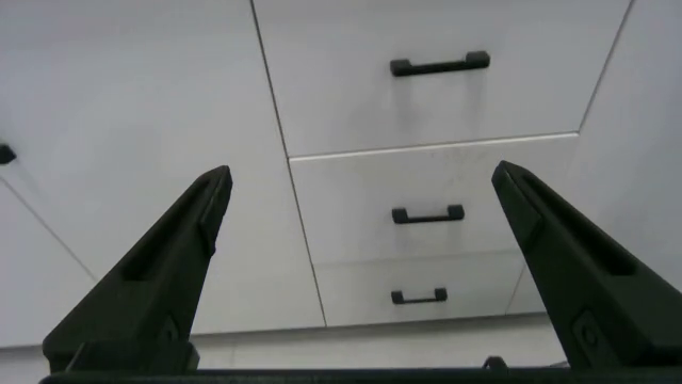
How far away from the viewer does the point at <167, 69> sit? 37.1 cm
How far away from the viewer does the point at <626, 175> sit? 47.2 cm
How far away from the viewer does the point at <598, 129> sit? 42.5 cm
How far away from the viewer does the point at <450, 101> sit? 40.2 cm
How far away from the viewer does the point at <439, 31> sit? 35.1 cm
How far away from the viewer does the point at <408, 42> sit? 35.7 cm
